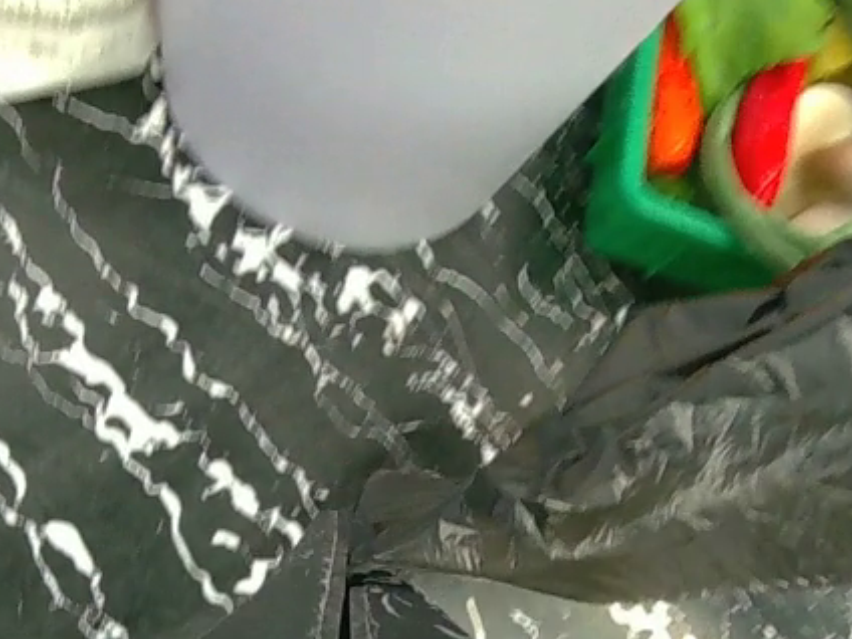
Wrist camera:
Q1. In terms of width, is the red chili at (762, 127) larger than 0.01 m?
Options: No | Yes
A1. Yes

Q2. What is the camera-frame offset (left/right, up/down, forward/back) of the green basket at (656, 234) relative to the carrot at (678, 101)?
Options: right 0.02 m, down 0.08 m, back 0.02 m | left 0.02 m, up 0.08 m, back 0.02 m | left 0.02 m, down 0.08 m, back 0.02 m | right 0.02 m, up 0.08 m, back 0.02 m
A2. left 0.02 m, down 0.08 m, back 0.02 m

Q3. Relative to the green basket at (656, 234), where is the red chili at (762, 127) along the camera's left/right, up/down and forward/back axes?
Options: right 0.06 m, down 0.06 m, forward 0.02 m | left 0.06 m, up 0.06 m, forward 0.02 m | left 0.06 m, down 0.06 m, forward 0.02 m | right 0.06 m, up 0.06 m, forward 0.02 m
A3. right 0.06 m, up 0.06 m, forward 0.02 m

